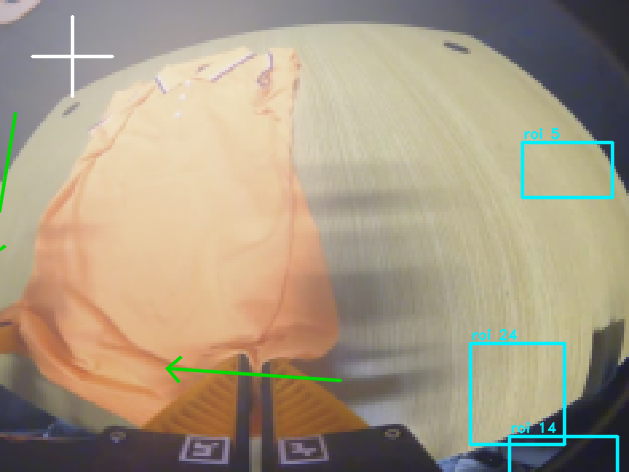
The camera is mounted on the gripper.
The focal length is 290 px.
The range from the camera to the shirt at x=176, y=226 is 8.4 inches.
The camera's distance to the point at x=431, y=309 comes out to 7.0 inches.
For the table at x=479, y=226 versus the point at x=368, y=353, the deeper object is the table at x=479, y=226.
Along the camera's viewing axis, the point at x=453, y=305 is 7.0 inches out.
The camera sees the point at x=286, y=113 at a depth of 10.7 inches.
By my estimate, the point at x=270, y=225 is 8.2 inches from the camera.
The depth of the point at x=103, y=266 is 7.6 inches.
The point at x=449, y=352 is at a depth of 6.4 inches.
